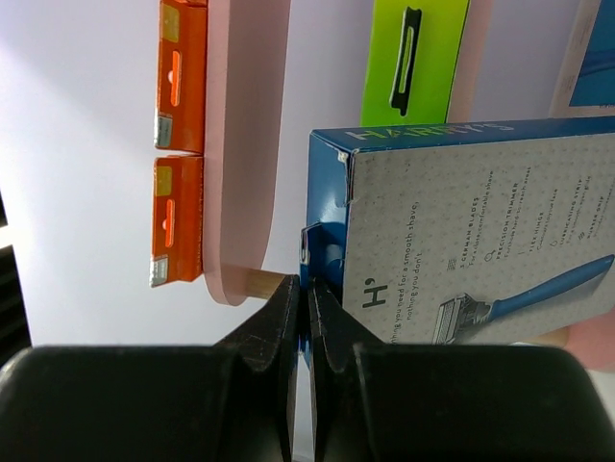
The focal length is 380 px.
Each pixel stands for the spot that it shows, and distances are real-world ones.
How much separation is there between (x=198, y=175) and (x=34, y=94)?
0.534 meters

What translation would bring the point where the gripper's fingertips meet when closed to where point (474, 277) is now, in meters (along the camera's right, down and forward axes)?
(0.074, 0.001, 0.010)

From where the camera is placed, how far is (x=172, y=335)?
2.407 feet

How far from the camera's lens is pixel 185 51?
0.842 ft

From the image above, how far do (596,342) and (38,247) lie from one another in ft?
2.870

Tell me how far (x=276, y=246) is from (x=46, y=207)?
0.443m

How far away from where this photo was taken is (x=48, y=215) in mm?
700

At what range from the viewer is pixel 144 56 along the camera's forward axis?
0.561 metres

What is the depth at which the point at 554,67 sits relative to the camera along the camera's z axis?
0.480m

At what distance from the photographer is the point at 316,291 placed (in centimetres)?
12.1

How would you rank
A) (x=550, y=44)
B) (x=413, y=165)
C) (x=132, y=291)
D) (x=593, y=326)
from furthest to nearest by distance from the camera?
(x=132, y=291), (x=550, y=44), (x=593, y=326), (x=413, y=165)

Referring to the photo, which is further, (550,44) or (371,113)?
(550,44)

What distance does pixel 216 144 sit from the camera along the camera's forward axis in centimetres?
28.0

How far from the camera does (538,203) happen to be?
0.507 ft

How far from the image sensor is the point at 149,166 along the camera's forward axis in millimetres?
620

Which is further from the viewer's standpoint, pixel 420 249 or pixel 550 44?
pixel 550 44

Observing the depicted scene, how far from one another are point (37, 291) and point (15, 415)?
3.008 ft

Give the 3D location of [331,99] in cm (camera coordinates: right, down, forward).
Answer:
(3.6, -18.5, 53.9)

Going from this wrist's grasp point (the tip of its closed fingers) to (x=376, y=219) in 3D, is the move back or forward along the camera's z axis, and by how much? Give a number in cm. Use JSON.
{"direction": "back", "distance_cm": 2.3}

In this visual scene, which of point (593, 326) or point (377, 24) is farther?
point (593, 326)

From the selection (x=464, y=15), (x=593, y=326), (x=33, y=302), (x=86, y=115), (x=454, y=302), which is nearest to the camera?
(x=454, y=302)

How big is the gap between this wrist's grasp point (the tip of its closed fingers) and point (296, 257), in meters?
0.482

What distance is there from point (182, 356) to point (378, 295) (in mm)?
113

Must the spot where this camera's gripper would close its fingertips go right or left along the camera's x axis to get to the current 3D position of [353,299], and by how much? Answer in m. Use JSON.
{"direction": "right", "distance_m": 0.020}

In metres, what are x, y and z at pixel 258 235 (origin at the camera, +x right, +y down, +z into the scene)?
(-0.052, 0.006, 0.415)

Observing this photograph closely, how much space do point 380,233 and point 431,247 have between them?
1.03 inches

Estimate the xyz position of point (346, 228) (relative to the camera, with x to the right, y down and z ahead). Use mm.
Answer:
(13, 0, 124)
